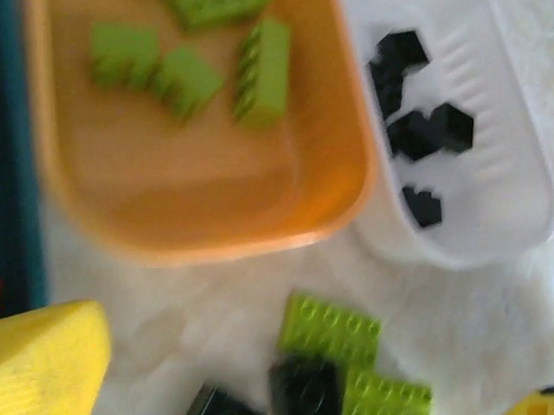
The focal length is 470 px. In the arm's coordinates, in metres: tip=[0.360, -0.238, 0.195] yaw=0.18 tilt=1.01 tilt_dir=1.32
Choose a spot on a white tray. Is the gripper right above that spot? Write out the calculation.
White tray: pixel (509, 214)
Going straight down, the gripper lands at: (140, 351)
Gap right in the picture ≈ 0.254 m
Gap up in the picture ≈ 0.105 m
Picture right, in the arm's axes = (cos(yaw), sin(yaw)) = (cos(0.18), sin(0.18)) = (0.984, 0.179)
Picture up, in the arm's axes = (-sin(yaw), cos(yaw)) = (-0.179, 0.984)
Move = gap right · picture right + gap up · picture up = 0.254 · (0.984, 0.179) + 0.105 · (-0.179, 0.984) = (0.231, 0.149) m
Target = tip + move = (0.360, -0.238) + (0.231, 0.149) = (0.591, -0.089) m
Distance to move = √(0.231² + 0.149²) = 0.275 m
Lined up (within 0.02 m)? 0.275 ≥ 0.02, so no
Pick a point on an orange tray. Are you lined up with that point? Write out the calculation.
Orange tray: pixel (190, 214)
Going straight down, the gripper lands at: (140, 351)
Gap right in the picture ≈ 0.014 m
Gap up in the picture ≈ 0.072 m
Picture right, in the arm's axes = (cos(yaw), sin(yaw)) = (cos(0.18), sin(0.18)) = (0.984, 0.179)
Picture up, in the arm's axes = (-sin(yaw), cos(yaw)) = (-0.179, 0.984)
Move = gap right · picture right + gap up · picture up = 0.014 · (0.984, 0.179) + 0.072 · (-0.179, 0.984) = (0.001, 0.073) m
Target = tip + move = (0.360, -0.238) + (0.001, 0.073) = (0.361, -0.165) m
Distance to move = √(0.001² + 0.073²) = 0.073 m
Lined up (within 0.02 m)? 0.073 ≥ 0.02, so no
